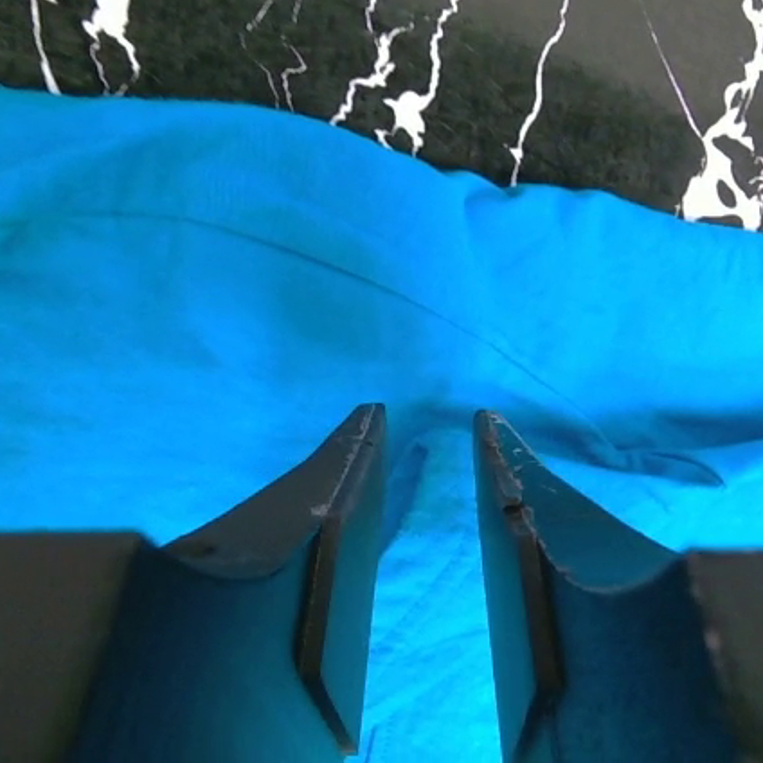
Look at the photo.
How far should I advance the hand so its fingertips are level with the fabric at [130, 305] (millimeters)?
10
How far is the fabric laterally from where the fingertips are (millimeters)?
58 left
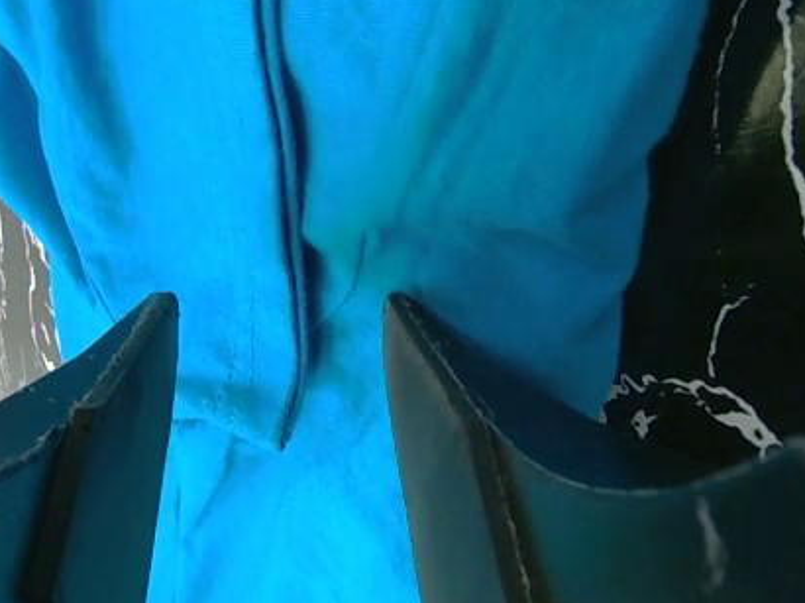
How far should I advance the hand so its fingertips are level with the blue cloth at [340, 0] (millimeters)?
32
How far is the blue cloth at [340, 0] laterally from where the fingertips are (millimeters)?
11 right
